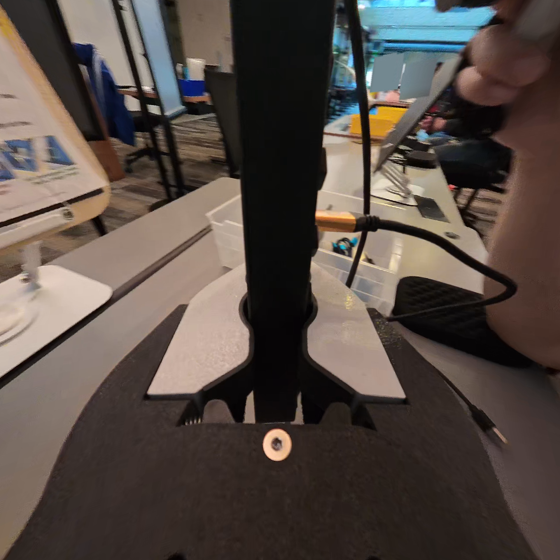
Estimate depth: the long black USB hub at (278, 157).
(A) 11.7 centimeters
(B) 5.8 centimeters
(B)
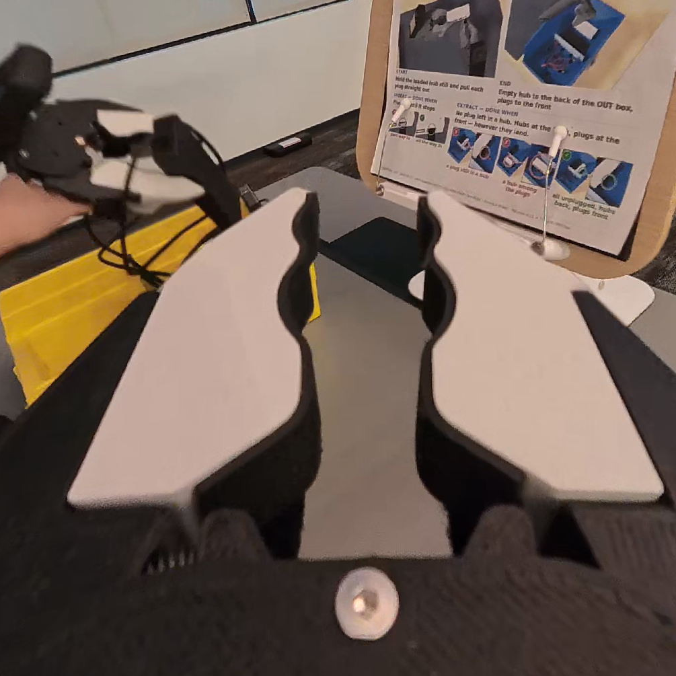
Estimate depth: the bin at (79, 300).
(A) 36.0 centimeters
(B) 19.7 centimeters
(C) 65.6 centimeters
(C)
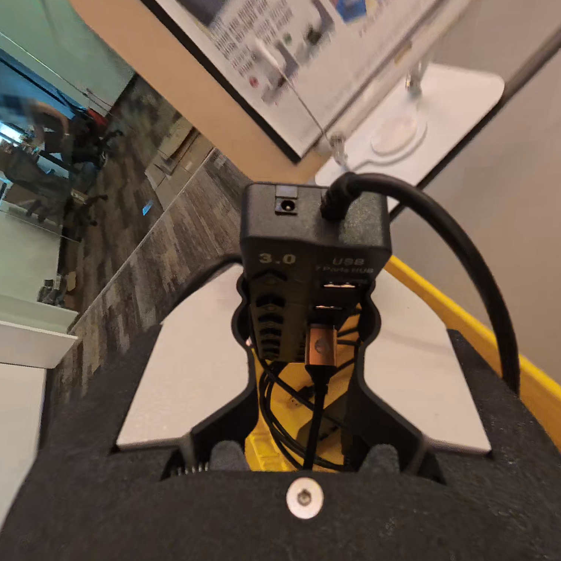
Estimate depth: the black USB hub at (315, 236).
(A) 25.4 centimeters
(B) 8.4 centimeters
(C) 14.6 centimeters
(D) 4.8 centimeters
(B)
